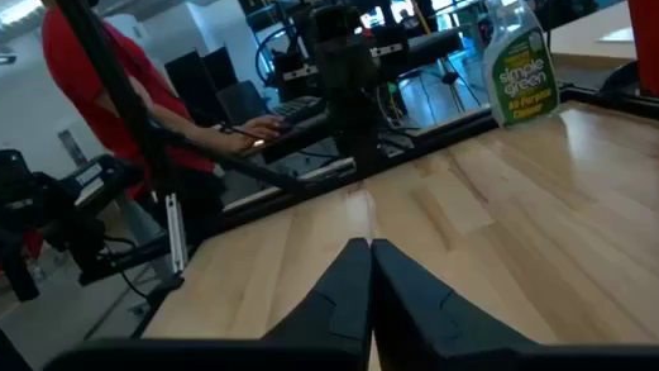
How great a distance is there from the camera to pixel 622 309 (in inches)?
11.43

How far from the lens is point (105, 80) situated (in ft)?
2.310

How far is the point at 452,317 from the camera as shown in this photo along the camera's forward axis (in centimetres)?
6.5

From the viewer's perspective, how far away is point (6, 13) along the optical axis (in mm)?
4178

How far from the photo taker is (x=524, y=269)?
14.47 inches

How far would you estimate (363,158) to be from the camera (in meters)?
0.754

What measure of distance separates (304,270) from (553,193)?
0.307m

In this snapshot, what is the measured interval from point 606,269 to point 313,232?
1.251 feet

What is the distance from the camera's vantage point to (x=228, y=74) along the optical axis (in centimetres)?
486.3

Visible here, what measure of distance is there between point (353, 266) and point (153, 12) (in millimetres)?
5579

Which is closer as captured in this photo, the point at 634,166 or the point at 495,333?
the point at 495,333

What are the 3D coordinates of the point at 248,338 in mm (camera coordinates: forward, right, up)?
(433, -85, -161)

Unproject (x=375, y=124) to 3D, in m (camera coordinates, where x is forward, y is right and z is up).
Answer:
(0.752, 0.083, 0.110)

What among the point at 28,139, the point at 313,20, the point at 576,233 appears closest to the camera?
the point at 576,233

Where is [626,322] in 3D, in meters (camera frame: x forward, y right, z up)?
(0.280, 0.204, -0.094)

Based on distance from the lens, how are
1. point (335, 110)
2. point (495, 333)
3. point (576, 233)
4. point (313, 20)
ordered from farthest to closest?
point (335, 110) > point (313, 20) > point (576, 233) > point (495, 333)

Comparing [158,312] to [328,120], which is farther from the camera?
[328,120]

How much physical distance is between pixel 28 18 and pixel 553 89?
202.66 inches

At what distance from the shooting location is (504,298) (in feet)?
1.132

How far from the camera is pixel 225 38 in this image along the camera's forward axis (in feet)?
16.342

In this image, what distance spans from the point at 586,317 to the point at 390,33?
44.8 cm

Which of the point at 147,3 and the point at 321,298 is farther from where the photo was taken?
the point at 147,3

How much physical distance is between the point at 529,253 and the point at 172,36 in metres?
5.307
